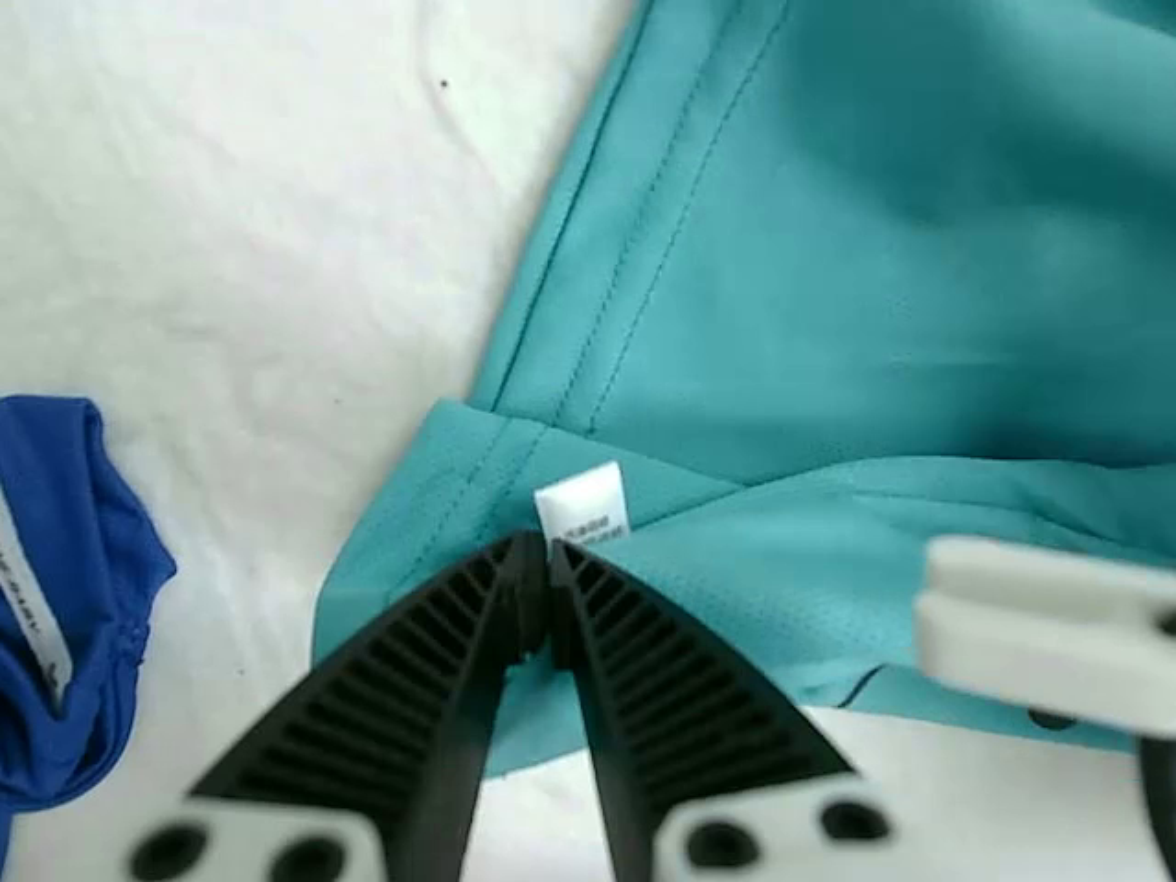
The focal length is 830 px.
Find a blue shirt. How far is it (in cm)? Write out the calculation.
Position in the image: (74, 588)
Edge pixels: (88, 401), (88, 789)
Apparent size = 789 − 401 = 388 px
Physical size ≈ 7.9 cm
Depth = focal length × physical size / apparent size = 830 × 7.9 / 388 = 16.9 cm
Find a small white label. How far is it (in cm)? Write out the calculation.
Position in the image: (583, 506)
Edge pixels: (538, 517), (624, 496)
Apparent size = √((624 − 538)² + (517 − 496)²) = 89 px
Physical size ≈ 1.7 cm
Depth = focal length × physical size / apparent size = 830 × 1.7 / 89 = 15.9 cm
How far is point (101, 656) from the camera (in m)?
0.163
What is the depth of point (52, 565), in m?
0.165
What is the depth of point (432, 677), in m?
0.098
